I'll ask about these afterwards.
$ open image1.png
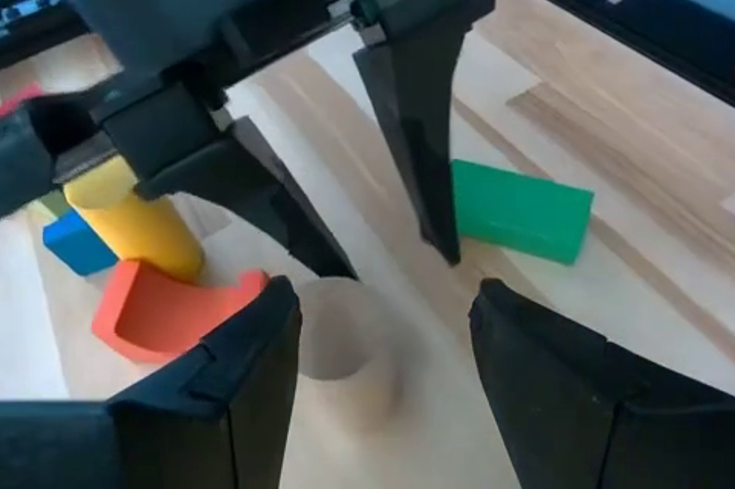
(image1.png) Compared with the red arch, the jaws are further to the right in the image.
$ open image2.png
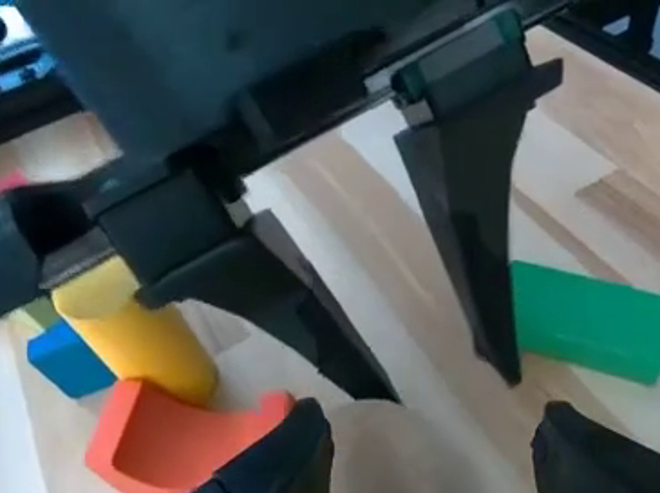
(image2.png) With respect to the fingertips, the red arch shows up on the left side of the frame.
